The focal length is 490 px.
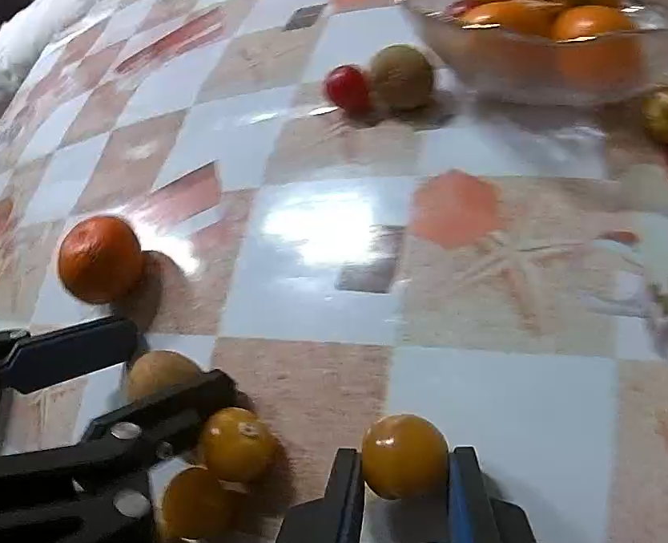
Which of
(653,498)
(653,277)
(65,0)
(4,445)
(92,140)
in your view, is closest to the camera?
(653,498)

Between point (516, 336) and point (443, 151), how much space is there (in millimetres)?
76

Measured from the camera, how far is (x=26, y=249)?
0.846ft

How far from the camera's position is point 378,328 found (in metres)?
0.149

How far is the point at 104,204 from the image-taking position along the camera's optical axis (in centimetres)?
24.0

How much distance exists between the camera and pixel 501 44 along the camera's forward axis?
0.427 ft

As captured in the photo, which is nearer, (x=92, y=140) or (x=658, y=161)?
(x=658, y=161)

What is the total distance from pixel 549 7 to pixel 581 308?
0.383 ft

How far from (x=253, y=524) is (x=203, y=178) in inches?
5.79

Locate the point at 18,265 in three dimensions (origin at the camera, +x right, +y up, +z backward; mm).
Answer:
(-192, 10, -255)

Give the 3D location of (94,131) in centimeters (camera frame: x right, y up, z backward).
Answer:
(-15.9, 9.5, -28.9)

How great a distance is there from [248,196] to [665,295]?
15.6cm

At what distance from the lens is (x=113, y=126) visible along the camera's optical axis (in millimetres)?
280

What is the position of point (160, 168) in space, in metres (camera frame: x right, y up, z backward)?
(-0.087, 0.053, -0.234)

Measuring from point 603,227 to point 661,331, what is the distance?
0.038 metres

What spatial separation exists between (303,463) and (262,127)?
0.147 meters

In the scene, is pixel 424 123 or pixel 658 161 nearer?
pixel 658 161

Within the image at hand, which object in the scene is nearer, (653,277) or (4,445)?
(653,277)

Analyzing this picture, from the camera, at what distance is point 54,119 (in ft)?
1.105

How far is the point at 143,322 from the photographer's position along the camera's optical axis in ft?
0.618

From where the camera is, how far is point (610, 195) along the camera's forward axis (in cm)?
14.2

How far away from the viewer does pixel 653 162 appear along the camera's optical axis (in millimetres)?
141

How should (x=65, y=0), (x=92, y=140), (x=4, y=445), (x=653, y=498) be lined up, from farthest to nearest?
(x=65, y=0) > (x=92, y=140) > (x=4, y=445) > (x=653, y=498)
